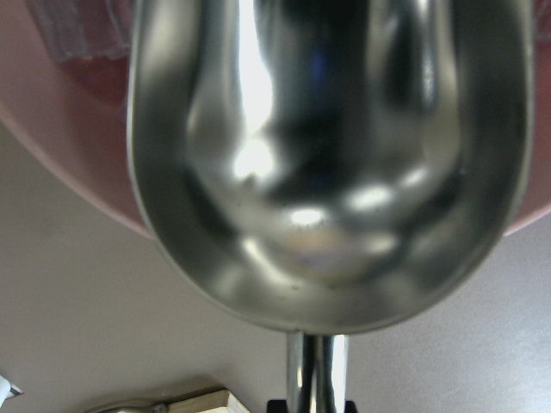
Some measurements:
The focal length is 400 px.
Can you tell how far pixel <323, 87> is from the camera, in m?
That's 0.124 m.
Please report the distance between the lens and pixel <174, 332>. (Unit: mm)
Somewhere near 306 mm.
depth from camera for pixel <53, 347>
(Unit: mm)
That's 317 mm.
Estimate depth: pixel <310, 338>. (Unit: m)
Its depth is about 0.105 m.
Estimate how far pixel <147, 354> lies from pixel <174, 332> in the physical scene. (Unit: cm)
My estimate is 3.8 cm.
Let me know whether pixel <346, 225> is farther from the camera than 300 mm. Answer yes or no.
no
